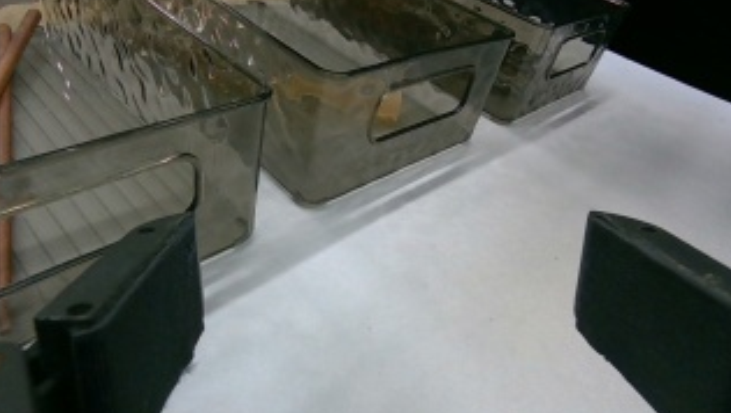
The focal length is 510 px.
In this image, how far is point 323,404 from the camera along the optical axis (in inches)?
7.10

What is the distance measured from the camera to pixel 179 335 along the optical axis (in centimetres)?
8.6

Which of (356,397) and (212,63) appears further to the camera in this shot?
(212,63)

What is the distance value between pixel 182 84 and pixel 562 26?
252 millimetres

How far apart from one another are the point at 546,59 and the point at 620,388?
232mm

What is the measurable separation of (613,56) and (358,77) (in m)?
0.459

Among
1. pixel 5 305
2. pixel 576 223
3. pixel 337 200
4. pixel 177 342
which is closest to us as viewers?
pixel 177 342

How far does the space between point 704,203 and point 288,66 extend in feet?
0.996

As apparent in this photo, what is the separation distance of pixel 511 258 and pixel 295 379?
0.134 metres

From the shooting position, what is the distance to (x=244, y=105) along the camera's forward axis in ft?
0.596

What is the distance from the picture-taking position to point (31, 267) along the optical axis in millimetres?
194

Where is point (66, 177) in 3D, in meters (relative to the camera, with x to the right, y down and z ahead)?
(-0.088, -0.008, 0.145)

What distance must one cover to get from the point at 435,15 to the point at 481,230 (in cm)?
15.6

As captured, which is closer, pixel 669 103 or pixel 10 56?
pixel 10 56

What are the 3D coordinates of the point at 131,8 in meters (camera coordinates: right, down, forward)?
(-0.118, -0.099, 0.247)

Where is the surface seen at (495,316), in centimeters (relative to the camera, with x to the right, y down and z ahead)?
(5.9, 5.0, 23.0)

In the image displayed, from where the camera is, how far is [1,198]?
0.438 ft

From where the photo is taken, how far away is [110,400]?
0.064 meters

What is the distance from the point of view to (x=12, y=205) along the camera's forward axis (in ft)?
0.451

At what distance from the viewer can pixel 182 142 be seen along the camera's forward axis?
0.169 metres

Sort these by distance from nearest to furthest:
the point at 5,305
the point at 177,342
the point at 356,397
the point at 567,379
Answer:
1. the point at 177,342
2. the point at 5,305
3. the point at 356,397
4. the point at 567,379

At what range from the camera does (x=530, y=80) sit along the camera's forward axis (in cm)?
36.1
